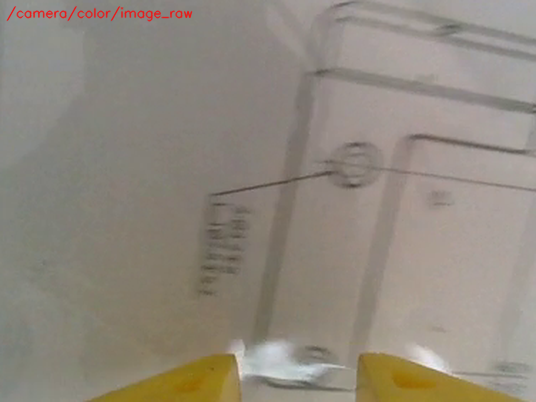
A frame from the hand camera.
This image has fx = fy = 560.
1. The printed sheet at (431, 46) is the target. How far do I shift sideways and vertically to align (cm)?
2.3 cm right, 5.0 cm up
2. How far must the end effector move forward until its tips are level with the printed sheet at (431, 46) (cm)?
2.8 cm
